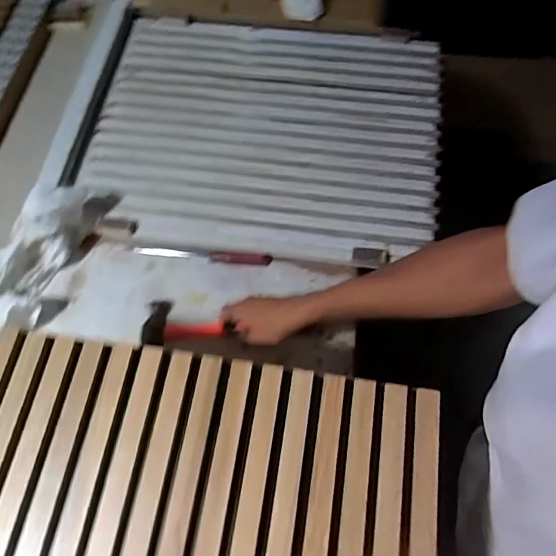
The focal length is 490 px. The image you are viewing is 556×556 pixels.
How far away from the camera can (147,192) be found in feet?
2.680

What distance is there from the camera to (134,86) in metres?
0.930

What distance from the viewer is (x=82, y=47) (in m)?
1.028

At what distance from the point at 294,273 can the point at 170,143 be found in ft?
1.067

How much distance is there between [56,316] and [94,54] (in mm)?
608

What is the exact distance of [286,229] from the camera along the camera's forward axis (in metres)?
0.769

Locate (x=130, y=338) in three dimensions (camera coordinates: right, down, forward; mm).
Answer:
(-229, 93, 762)

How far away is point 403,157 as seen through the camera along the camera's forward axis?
820mm

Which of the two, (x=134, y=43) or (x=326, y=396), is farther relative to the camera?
(x=134, y=43)

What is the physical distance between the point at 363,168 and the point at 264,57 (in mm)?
326

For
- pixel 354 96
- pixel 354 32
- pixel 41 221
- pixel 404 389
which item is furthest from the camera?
pixel 354 32

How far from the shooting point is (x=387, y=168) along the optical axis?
2.670ft

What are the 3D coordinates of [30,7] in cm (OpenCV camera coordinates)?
(-49.4, -54.0, 98.0)

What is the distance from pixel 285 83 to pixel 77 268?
498 millimetres

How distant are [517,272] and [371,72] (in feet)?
1.989

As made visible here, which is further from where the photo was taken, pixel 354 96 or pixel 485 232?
pixel 354 96

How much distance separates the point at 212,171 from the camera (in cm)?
83.5

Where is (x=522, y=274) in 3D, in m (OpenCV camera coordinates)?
(0.217, -0.003, 0.437)

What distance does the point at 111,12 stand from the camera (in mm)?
1004

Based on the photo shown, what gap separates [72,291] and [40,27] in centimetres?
56.2

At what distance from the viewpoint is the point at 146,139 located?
0.874 meters

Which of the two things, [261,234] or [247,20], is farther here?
[247,20]

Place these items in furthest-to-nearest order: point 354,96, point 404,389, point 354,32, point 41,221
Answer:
point 354,32 → point 354,96 → point 41,221 → point 404,389
